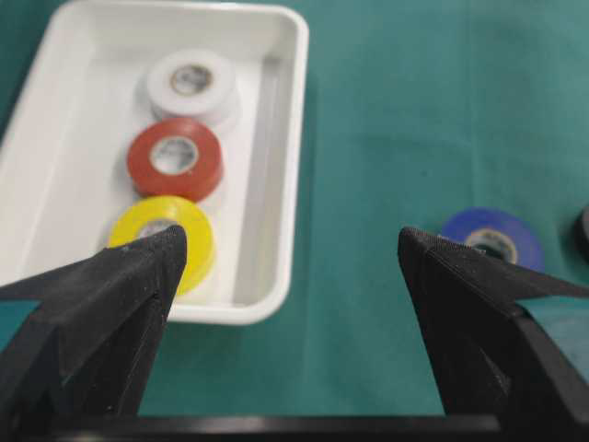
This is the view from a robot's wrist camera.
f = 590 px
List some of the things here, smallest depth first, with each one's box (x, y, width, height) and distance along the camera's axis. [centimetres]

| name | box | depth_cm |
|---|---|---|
| yellow tape roll | [109, 196, 105, 99] | 42.8 |
| blue tape roll | [440, 208, 105, 64] | 43.0 |
| white plastic tray | [0, 0, 308, 324] | 47.0 |
| red tape roll | [127, 118, 96, 84] | 47.5 |
| white tape roll | [146, 49, 94, 83] | 50.0 |

